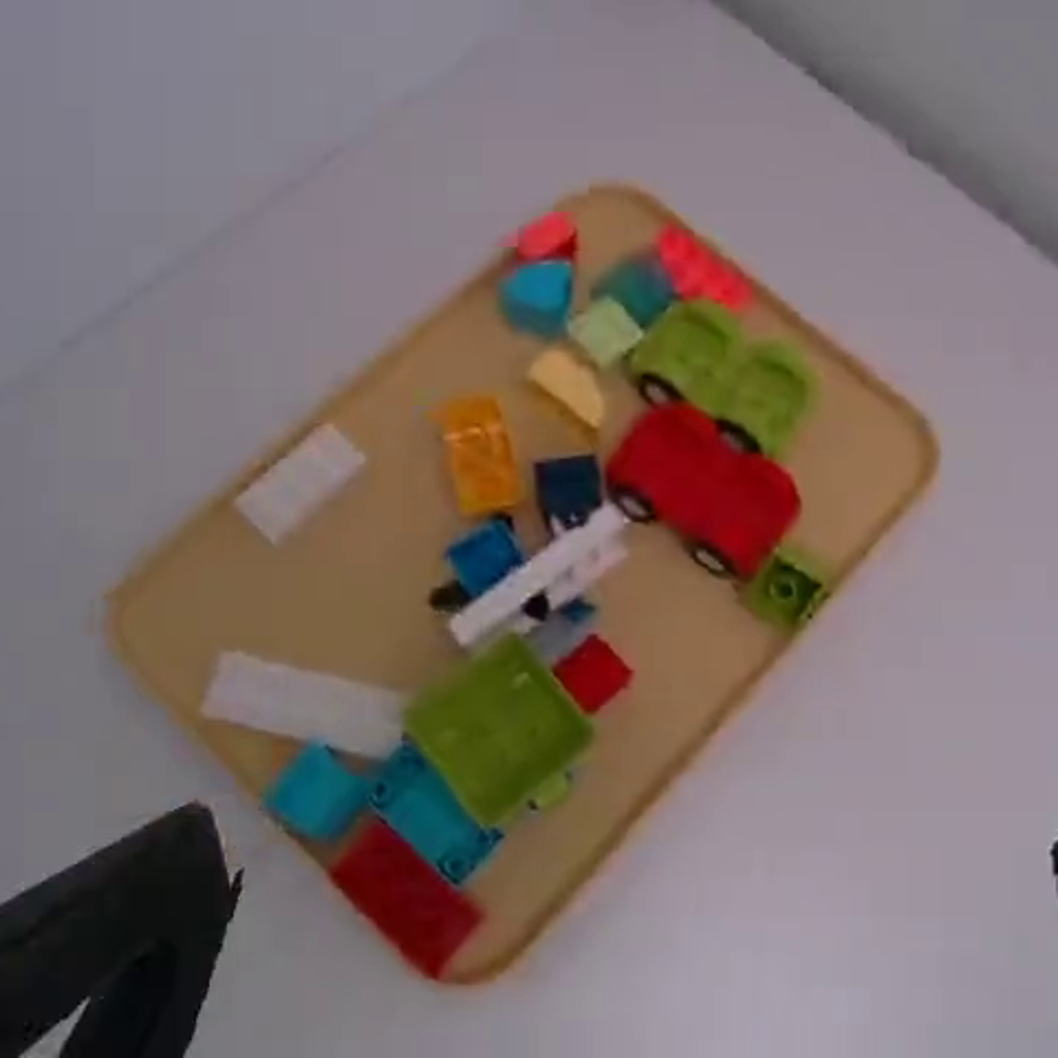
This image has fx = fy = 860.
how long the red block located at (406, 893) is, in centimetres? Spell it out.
Six centimetres
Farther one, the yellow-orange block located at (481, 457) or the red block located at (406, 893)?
The yellow-orange block
